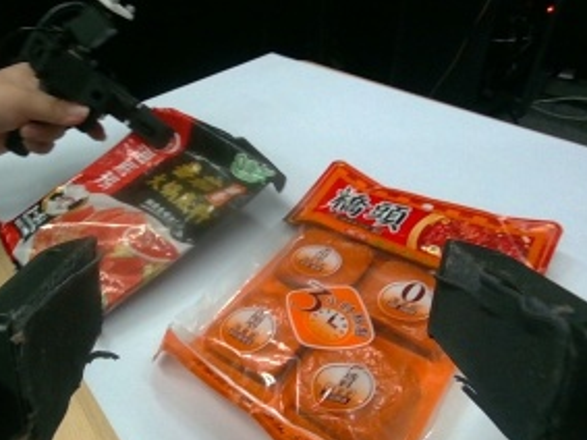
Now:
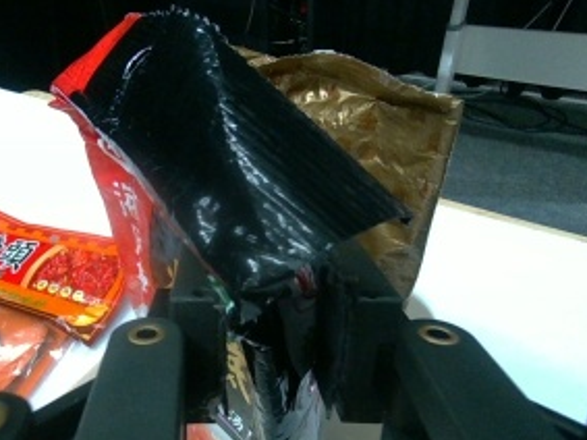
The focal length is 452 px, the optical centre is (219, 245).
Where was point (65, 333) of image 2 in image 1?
hidden
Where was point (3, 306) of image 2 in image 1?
[410, 262]
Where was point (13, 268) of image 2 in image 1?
[391, 228]
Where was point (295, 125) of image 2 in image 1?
moved
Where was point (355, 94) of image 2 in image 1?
out of view
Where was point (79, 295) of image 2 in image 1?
hidden
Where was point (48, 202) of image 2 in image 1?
[386, 170]
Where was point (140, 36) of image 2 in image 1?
moved
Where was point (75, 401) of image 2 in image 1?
on the gripper
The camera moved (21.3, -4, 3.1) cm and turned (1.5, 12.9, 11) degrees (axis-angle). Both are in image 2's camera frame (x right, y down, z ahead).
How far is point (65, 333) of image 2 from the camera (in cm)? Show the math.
Same point in image 1: hidden, so can't triangulate
Depth: about 29.6 cm
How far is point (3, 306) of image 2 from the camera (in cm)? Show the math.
Same point in image 1: (410, 262)
Lens distortion: small
Without the rotation = (410, 262) rotated by (-1.5, -12.9, -11) degrees = (300, 247)
Shift in x = 300 - 3 = 297 px
Pixels from centre = 300 - 219 = 81 px
Depth = (focal length * move right - pixels from centre * move ahead) / shift = (452 * 21.3 - 81 * 3.1) / 297 = (9627.6 - 251.1) / 297 = 9376.5 / 297 = 31.6 cm
